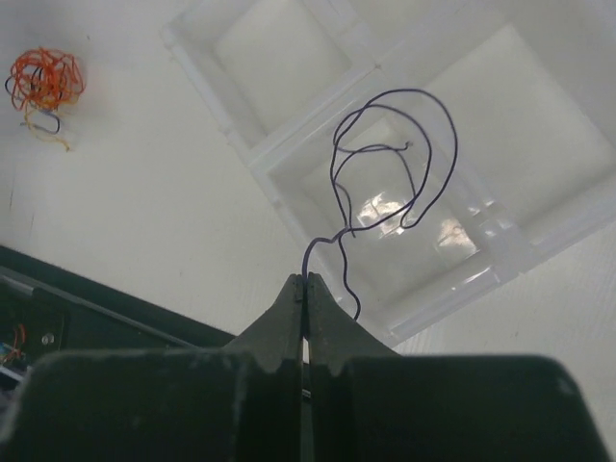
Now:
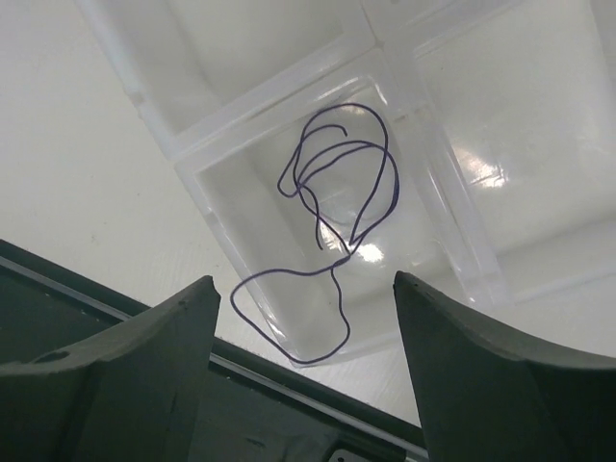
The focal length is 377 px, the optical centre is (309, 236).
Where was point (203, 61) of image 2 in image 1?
[265, 125]
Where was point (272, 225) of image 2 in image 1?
[322, 228]
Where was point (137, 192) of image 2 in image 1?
[216, 229]
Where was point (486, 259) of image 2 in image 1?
[483, 193]
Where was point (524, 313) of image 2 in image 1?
[553, 280]
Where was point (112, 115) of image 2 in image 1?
[201, 174]
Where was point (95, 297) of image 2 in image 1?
[178, 330]
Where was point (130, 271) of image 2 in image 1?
[208, 299]
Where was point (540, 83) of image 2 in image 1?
[503, 92]
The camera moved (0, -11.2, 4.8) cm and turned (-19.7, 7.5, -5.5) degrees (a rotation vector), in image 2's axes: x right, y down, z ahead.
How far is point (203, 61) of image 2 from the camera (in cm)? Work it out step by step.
Match in image 1: (265, 125)
Lens distortion: small
Without the rotation = (265, 125) rotated by (19.7, -7.5, 5.5) degrees = (220, -52)
Parallax in y = -52 − 61 = -113 px
Pixels from centre = -52 − 236 = -288 px
Depth = (focal length × move down − pixels from centre × move ahead) / parallax = (377 × (-11.2) − (-288) × 4.8) / (-113) = (-4222.4 − (-1382.4)) / (-113) = -2840 / (-113) = 25.1 cm
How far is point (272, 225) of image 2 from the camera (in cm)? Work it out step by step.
Match in image 1: (322, 228)
Lens distortion: small
Without the rotation = (322, 228) rotated by (19.7, -7.5, 5.5) degrees = (279, 91)
Parallax in y = 91 − 225 = -134 px
Pixels from centre = 91 − 236 = -145 px
Depth = (focal length × move down − pixels from centre × move ahead) / parallax = (377 × (-11.2) − (-145) × 4.8) / (-134) = (-4222.4 − (-696)) / (-134) = -3526.4 / (-134) = 26.3 cm
